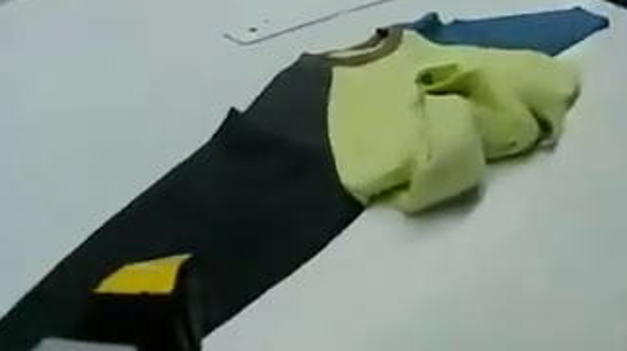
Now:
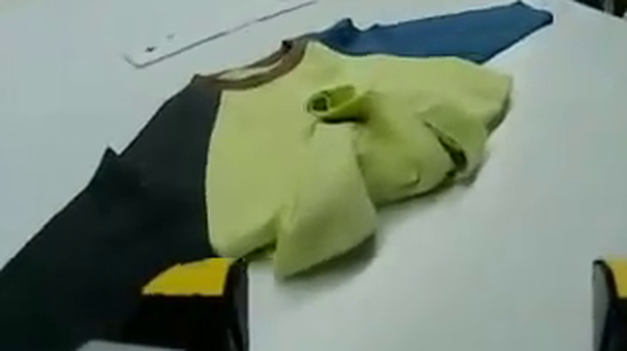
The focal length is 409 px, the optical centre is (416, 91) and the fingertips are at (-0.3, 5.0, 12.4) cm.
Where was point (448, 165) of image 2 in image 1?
[537, 133]
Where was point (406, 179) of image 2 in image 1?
[506, 141]
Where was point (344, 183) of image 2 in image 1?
[464, 137]
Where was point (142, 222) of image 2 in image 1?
[279, 167]
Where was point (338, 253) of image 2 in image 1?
[452, 195]
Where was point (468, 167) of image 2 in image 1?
[552, 136]
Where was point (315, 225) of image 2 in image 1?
[443, 169]
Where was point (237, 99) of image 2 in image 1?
[348, 74]
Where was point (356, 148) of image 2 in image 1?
[471, 111]
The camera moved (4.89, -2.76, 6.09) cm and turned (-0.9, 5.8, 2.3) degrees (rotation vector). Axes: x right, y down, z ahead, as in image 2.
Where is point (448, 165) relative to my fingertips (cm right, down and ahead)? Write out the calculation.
Match in image 1: (537, 133)
Lens distortion: too large to triangulate
Depth by eye ≈ 29.7 cm
Right of the camera = (x - centre x) × depth / focal length = (448 - 416) × 29.7 / 409 = 2.3 cm
Down from the camera = (y - centre y) × depth / focal length = (165 - 91) × 29.7 / 409 = 5.4 cm
From the fingertips = (right, down, depth) - fingertips = (2.3, 5.4, 29.7) - (-0.3, 5.0, 12.4) = (2.6, 0.4, 17.3) cm
Is that point where the fingertips would close? no
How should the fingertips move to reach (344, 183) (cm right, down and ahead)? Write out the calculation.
Match in image 1: (464, 137)
Lens distortion: small
With the camera's turn undone = (464, 137) rotated by (0.9, -5.8, -2.3) degrees = (424, 129)
Shift in x = 424 - 344 = 80 px
Pixels from centre = 424 - 416 = 8 px
Depth = (focal length × move right - pixels from centre × move ahead) / shift = (409 × 4.89 - 8 × 6.09) / 80 = (2000.01 - 48.72) / 80 = 1951.29 / 80 = 24.4 cm
Right of the camera ≈ -4.4 cm
Down from the camera ≈ 5.6 cm
From the fingertips = (right, down, depth) - fingertips = (-4.4, 5.6, 24.4) - (-0.3, 5.0, 12.4) = (-4.1, 0.6, 12.0) cm
Is that point where the fingertips would close? no
